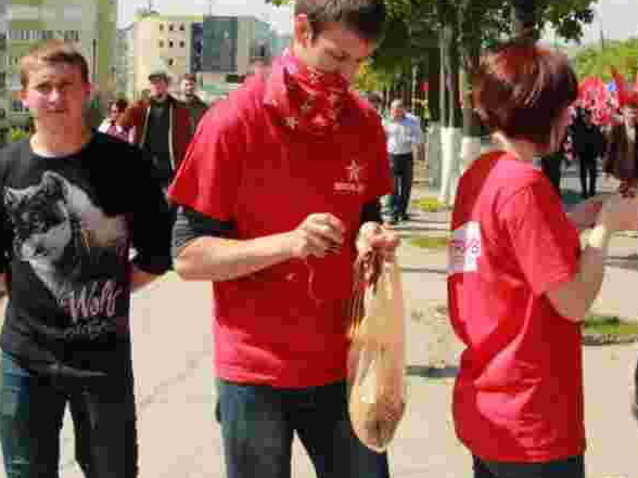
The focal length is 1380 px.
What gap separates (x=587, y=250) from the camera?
127 inches

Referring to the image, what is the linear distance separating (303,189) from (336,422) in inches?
23.8

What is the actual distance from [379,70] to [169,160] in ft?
117

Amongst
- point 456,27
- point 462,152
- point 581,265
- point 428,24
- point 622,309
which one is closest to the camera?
point 581,265

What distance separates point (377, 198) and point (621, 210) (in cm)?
68

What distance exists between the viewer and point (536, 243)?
315 cm

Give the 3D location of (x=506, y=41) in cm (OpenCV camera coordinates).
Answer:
(47, -50, 344)

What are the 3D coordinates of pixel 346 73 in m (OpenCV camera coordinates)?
(0.07, -0.41, 3.44)

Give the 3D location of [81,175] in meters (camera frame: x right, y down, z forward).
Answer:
(-0.72, -0.19, 4.22)

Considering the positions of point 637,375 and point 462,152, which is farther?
point 462,152

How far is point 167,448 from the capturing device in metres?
7.05

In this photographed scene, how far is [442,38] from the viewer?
29.6m

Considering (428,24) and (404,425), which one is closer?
(404,425)

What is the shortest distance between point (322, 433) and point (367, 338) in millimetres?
365

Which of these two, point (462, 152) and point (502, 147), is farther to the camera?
point (462, 152)

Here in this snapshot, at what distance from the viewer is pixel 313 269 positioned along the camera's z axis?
3444 mm

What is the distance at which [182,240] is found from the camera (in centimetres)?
350

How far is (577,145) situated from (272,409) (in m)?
25.7

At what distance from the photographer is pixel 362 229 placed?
134 inches

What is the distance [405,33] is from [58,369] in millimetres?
34928

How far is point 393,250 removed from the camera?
10.9 ft

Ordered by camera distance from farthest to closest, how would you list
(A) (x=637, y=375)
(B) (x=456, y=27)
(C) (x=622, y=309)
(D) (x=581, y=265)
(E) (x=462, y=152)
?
(B) (x=456, y=27)
(E) (x=462, y=152)
(C) (x=622, y=309)
(A) (x=637, y=375)
(D) (x=581, y=265)

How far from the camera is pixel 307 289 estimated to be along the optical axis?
345 cm
